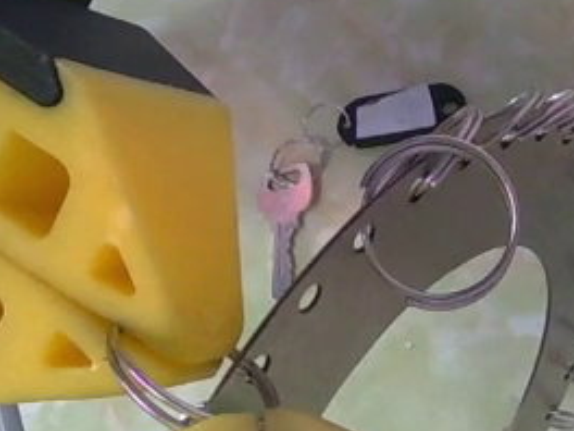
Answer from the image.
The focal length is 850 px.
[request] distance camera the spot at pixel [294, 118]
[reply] 339 mm
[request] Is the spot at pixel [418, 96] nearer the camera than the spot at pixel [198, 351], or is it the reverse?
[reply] The spot at pixel [198, 351]
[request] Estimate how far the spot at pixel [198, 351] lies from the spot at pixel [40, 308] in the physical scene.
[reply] 20 mm
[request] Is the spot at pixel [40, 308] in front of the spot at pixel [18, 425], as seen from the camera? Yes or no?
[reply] Yes
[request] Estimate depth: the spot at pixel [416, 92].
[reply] 315 mm
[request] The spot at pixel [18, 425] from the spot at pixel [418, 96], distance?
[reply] 202 mm
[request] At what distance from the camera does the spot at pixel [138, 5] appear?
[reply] 407 mm
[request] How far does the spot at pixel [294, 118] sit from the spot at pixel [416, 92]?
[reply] 51 mm
